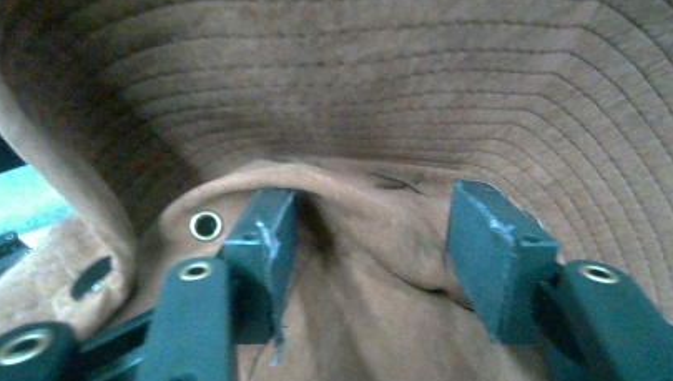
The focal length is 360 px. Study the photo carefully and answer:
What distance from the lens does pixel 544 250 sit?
2.96 inches

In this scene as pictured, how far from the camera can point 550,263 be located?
0.250 ft

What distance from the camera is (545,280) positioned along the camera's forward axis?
77 mm

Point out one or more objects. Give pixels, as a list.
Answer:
- metal eyelet (205, 225)
- hat (376, 94)

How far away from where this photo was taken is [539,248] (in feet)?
0.247
